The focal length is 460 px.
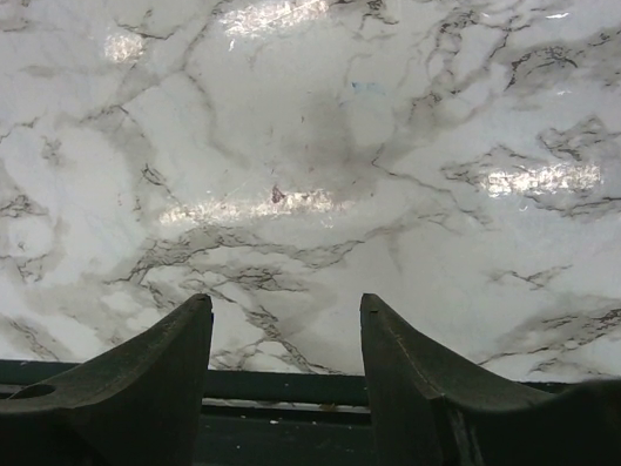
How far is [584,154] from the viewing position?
19.7cm

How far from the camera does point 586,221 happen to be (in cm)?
20.6

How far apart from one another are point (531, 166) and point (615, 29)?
58 mm

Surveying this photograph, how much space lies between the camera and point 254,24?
0.207 meters

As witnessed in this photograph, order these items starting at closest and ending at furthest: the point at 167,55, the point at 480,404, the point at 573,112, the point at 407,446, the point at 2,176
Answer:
1. the point at 480,404
2. the point at 407,446
3. the point at 573,112
4. the point at 167,55
5. the point at 2,176

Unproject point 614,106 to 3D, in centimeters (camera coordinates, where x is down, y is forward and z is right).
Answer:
(-5.1, 18.8, 12.3)

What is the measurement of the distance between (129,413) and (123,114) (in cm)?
19.4

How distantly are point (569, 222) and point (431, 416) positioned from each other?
0.174m

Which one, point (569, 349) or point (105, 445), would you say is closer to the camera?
point (105, 445)

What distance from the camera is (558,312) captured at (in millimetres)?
223

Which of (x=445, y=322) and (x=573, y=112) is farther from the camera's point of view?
(x=445, y=322)

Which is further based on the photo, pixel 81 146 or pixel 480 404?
pixel 81 146

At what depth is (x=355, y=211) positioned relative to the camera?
227mm

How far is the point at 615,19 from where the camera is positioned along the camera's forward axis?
0.584ft

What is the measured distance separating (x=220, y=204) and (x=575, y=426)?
217 mm

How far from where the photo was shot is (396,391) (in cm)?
9.3

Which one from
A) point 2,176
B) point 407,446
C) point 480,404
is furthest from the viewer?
point 2,176

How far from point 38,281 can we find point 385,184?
22.7cm

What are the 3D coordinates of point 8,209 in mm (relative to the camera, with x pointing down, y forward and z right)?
(-14, 274, -182)

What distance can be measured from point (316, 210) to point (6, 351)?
25.5 centimetres

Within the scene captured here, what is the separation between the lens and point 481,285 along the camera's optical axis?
0.227 m

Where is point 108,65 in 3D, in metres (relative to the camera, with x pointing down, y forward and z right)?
(-0.083, 0.228, -0.100)

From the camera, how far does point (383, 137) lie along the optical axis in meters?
0.212
